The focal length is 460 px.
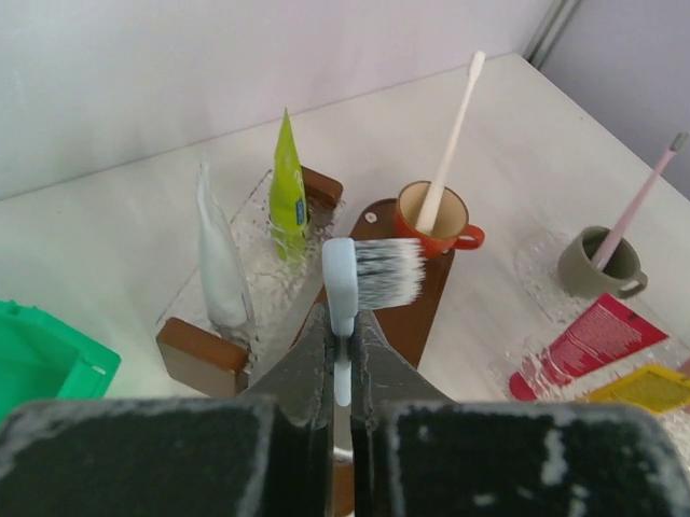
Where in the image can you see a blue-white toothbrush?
(356, 274)

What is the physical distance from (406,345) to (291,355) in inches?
11.89

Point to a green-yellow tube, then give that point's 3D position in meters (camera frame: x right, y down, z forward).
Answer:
(287, 190), at (-0.041, -0.049, 0.332)

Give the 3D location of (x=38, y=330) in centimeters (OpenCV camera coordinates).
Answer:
(-19.6, 4.6, 29.6)

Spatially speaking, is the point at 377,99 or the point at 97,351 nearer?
the point at 97,351

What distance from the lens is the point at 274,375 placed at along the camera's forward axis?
9.0 cm

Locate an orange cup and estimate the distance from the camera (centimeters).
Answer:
(437, 214), 42.2 centimeters

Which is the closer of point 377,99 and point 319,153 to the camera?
point 319,153

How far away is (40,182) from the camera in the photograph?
0.424 meters

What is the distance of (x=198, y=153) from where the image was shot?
1.613ft

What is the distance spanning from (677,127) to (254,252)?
24.99 inches

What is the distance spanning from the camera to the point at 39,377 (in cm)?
34.4

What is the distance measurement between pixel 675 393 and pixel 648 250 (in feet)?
1.045

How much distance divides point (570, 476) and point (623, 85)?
0.807 m

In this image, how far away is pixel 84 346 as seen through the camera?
313mm

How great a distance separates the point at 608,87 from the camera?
2.280 ft

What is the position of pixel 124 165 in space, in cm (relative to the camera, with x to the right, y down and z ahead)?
(-22.1, -9.3, 46.4)

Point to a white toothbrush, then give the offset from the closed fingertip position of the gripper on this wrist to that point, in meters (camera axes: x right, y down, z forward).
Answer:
(444,168), offset (0.088, -0.098, 0.259)

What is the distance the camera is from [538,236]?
0.523 m

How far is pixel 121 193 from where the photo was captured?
44.6cm
